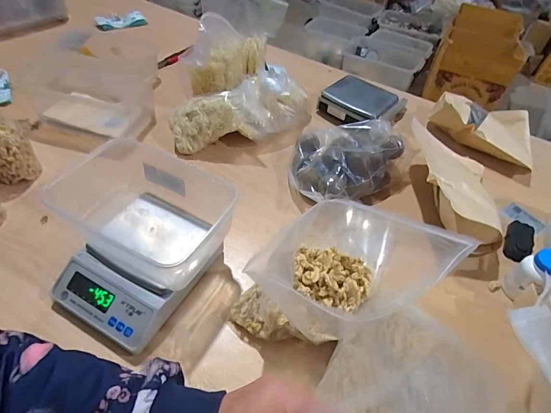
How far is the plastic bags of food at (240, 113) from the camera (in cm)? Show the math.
Opposite edges: (174, 146), (301, 88)
True size ≈ 36.1 cm
Apparent size = √((301 − 174)² + (146 − 88)²) = 140 px
Focal length ≈ 350 px
Depth = focal length × true size / apparent size = 350 × 36.1 / 140 = 90.2 cm
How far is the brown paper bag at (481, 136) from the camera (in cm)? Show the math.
Opposite edges: (429, 114), (531, 155)
True size ≈ 31.2 cm
Apparent size = √((531 − 429)² + (155 − 114)²) = 110 px
Depth = focal length × true size / apparent size = 350 × 31.2 / 110 = 99.3 cm
